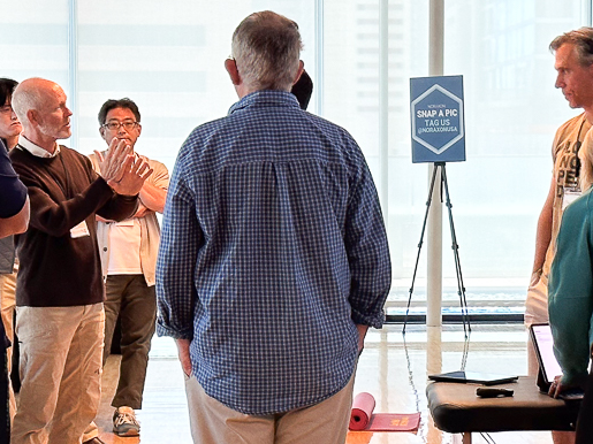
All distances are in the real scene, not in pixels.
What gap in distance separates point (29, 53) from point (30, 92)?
249 inches

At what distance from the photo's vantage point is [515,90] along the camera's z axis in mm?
10619

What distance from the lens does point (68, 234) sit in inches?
179

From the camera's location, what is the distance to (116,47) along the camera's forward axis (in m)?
10.6

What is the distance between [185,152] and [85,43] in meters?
8.01

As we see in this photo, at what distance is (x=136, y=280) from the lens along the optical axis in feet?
20.9

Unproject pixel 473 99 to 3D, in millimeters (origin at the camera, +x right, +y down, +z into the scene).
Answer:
(1486, -1029, 10630)

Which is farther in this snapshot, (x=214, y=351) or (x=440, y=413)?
(x=440, y=413)

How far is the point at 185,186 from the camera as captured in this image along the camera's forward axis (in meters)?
2.82

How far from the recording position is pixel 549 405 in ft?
11.0

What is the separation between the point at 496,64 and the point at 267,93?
8.03 meters

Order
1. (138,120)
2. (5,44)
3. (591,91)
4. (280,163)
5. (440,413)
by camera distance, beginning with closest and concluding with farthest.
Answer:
(280,163) < (440,413) < (591,91) < (138,120) < (5,44)

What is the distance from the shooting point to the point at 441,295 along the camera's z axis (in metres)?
9.81

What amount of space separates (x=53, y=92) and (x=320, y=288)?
1.98 metres

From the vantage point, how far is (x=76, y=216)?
13.8 feet

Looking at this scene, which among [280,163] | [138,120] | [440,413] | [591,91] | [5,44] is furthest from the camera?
[5,44]

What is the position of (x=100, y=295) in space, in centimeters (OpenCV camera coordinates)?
(-71, 27, 472)

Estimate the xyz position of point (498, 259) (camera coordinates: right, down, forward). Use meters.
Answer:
(1.68, 0.31, 10.53)

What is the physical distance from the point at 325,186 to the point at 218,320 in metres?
0.38

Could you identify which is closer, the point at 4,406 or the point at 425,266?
the point at 4,406

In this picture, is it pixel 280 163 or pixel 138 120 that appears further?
pixel 138 120

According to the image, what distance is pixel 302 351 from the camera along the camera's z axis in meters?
2.78

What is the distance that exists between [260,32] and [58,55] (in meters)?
8.06
